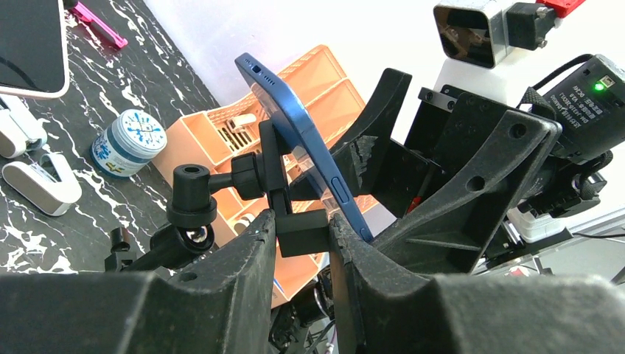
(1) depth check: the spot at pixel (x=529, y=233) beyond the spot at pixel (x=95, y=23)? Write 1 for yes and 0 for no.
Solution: 0
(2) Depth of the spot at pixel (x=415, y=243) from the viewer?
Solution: 0.175 m
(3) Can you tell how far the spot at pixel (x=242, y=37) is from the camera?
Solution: 0.714 m
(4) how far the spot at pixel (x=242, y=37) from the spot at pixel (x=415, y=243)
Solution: 0.677 m
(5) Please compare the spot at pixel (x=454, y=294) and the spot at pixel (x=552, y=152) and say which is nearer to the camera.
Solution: the spot at pixel (x=454, y=294)
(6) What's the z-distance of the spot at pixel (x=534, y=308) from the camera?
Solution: 0.031 m
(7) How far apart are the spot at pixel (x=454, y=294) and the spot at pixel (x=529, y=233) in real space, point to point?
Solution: 0.515 m
